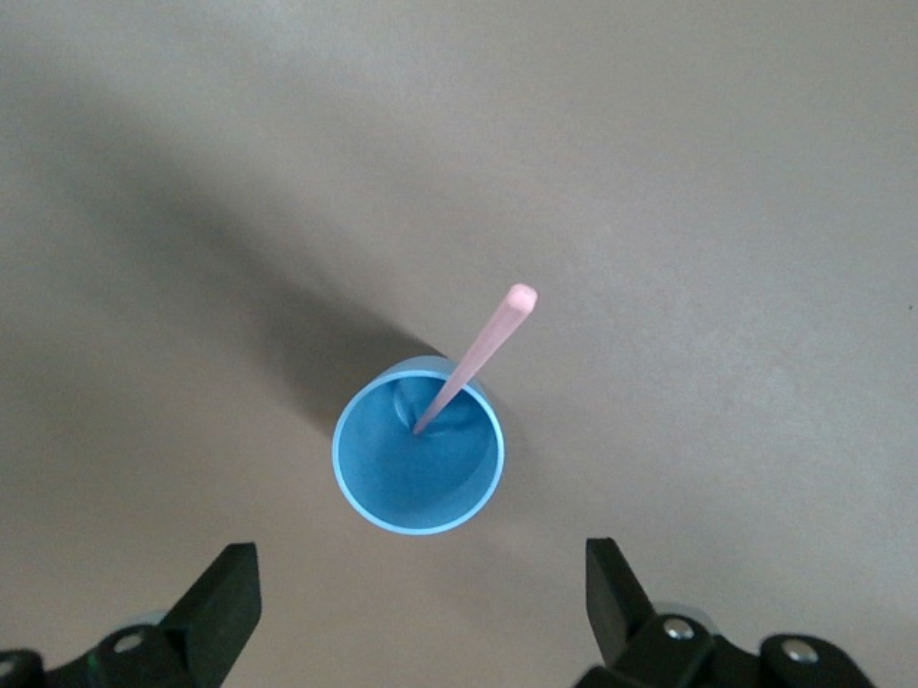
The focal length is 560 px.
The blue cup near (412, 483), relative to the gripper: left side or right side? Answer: left
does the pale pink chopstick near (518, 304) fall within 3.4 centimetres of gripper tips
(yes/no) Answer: no
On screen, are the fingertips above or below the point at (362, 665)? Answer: above
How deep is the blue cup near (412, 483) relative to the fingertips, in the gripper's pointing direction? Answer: 5 inches
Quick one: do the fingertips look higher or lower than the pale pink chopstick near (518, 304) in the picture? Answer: lower
